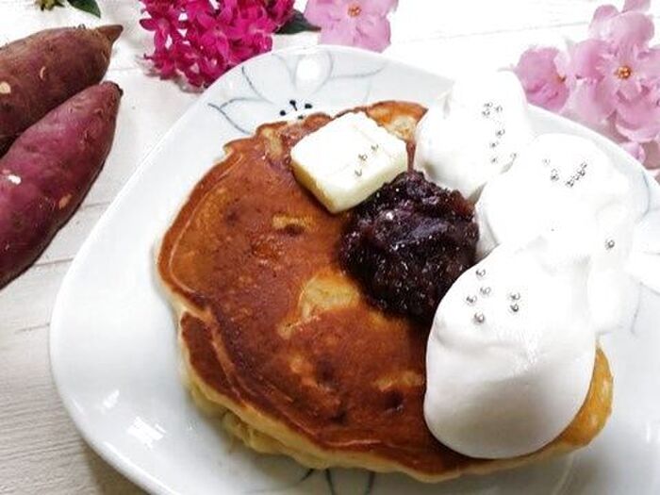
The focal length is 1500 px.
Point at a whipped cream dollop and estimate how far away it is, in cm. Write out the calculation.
Pixel: (511, 351)
Edge pixels: (470, 454), (558, 236)
Size in pixels = √((558 - 470)² + (454 - 236)²) = 235 px
Physical size ≈ 6.3 cm
Depth = focal length · physical size / size in pixels = 1500 · 6.3 / 235 = 40.2 cm
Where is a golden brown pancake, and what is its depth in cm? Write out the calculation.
Pixel: (308, 321)
Edge pixels: (191, 192), (452, 475)
Size in pixels = √((452 - 191)² + (475 - 192)²) = 385 px
Physical size ≈ 11.0 cm
Depth = focal length · physical size / size in pixels = 1500 · 11.0 / 385 = 42.9 cm
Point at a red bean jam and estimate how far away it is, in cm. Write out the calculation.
Pixel: (410, 245)
Edge pixels: (376, 305), (440, 189)
Size in pixels = √((440 - 376)² + (305 - 189)²) = 132 px
Physical size ≈ 3.8 cm
Depth = focal length · physical size / size in pixels = 1500 · 3.8 / 132 = 43.2 cm
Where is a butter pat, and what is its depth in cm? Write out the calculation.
Pixel: (348, 160)
Edge pixels: (295, 175), (404, 144)
Size in pixels = √((404 - 295)² + (175 - 144)²) = 113 px
Physical size ≈ 3.5 cm
Depth = focal length · physical size / size in pixels = 1500 · 3.5 / 113 = 46.5 cm
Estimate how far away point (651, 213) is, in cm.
49.5
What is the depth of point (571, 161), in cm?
43.8
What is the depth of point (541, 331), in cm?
39.7
